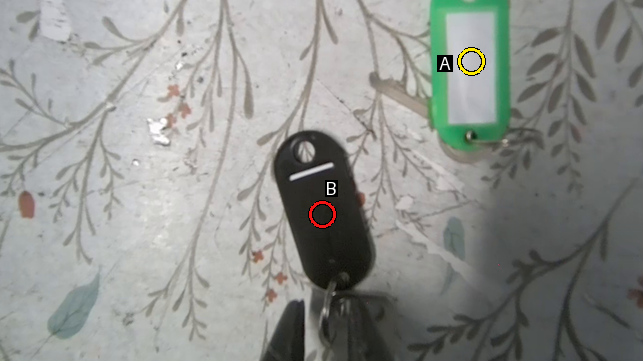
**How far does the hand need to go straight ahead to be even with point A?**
Point A: 30 millimetres.

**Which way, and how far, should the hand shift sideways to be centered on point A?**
About 43 millimetres right.

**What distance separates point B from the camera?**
99 millimetres or so.

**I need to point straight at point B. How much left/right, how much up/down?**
Go 1 millimetre left and 23 millimetres up.

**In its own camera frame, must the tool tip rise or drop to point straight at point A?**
Up, toward point A.

